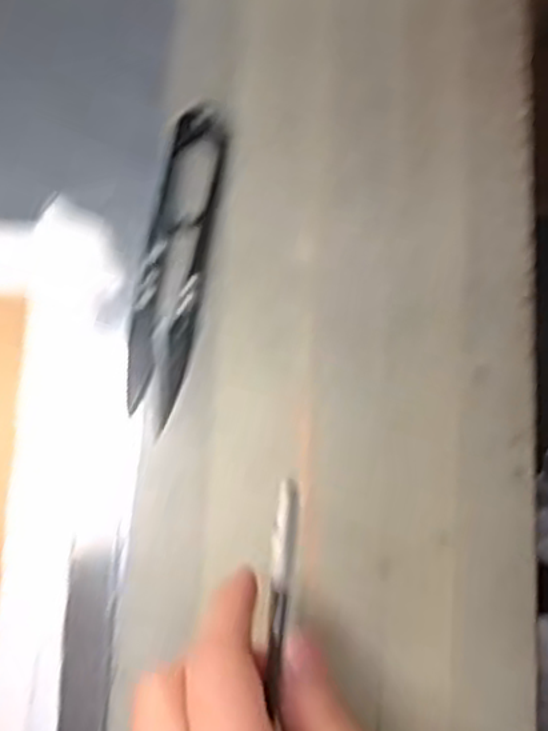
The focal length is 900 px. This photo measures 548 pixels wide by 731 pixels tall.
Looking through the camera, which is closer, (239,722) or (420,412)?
(239,722)

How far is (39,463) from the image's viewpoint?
13.53 inches

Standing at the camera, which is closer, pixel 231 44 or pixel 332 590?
pixel 332 590

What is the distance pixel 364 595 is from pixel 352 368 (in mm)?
80

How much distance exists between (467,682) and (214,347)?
146 mm

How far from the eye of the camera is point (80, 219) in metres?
0.346

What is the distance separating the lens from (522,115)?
34.7 centimetres

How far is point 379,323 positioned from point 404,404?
0.032 m

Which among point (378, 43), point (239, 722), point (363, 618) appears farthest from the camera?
point (378, 43)

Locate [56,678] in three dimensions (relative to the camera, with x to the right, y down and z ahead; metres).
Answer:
(-0.074, 0.106, 0.327)

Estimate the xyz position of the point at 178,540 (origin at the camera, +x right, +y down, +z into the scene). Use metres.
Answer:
(-0.033, 0.061, 0.328)

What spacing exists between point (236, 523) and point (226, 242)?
0.104 m

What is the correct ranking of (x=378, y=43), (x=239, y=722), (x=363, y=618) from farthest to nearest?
(x=378, y=43) → (x=363, y=618) → (x=239, y=722)

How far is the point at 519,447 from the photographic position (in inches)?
13.00

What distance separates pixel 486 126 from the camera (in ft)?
1.131

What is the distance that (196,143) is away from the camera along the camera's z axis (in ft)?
1.129

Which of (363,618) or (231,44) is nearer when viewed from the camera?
(363,618)

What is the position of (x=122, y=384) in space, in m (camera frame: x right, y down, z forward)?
(-0.056, 0.007, 0.338)

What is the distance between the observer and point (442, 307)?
1.107 feet

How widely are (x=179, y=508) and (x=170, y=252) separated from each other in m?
0.094

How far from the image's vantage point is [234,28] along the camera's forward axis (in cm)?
36.6

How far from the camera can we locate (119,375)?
0.337 metres

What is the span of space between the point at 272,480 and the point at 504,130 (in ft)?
0.534
